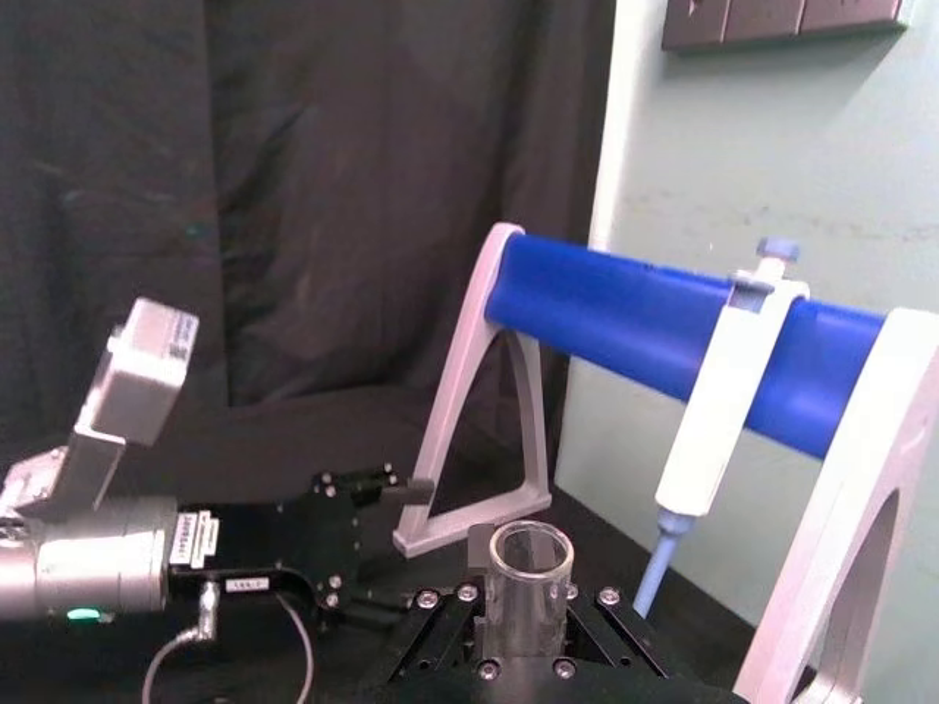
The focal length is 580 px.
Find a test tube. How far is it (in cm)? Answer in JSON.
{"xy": [530, 553], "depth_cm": 13.8}
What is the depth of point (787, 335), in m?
0.282
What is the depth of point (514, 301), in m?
0.438
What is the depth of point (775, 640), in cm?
26.6
